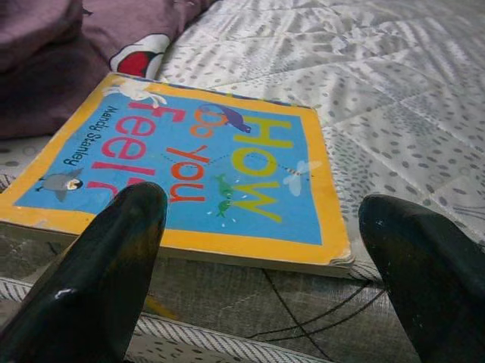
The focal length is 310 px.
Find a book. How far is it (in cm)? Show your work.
Position in the image: (239, 164)
Opposite edges: (41, 152), (334, 188)
Size in pixels = √((334 − 41)² + (188 − 152)²) = 295 px
True size ≈ 18.8 cm
Distance = focal length × true size / size in pixels = 310 × 18.8 / 295 = 19.8 cm
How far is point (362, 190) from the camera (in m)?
0.224
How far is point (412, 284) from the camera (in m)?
0.073
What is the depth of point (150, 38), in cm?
31.6
